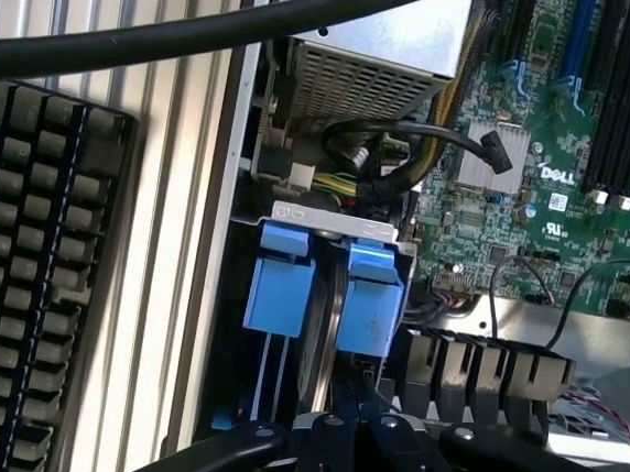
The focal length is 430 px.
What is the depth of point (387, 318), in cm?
16.1
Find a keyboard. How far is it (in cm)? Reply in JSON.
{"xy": [49, 154], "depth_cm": 25.4}
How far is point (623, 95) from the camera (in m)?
0.299
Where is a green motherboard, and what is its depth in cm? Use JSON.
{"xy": [471, 226], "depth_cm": 30.5}
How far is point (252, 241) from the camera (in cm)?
15.4
